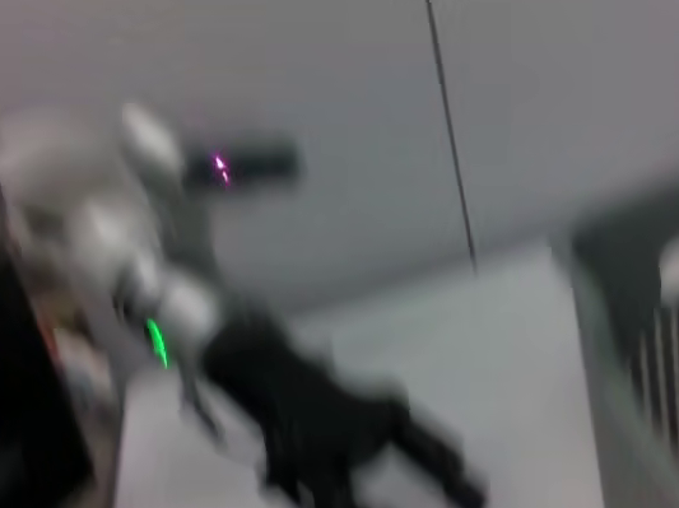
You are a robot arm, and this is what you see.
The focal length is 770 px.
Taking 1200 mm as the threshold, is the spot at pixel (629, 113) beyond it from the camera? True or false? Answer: false
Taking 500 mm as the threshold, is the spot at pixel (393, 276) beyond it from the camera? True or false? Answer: true
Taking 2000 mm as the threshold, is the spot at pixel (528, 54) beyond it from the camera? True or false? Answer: false
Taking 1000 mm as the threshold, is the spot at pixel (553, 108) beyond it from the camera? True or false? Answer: false
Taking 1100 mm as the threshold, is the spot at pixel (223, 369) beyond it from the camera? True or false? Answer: false
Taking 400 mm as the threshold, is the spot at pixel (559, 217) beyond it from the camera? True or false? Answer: true
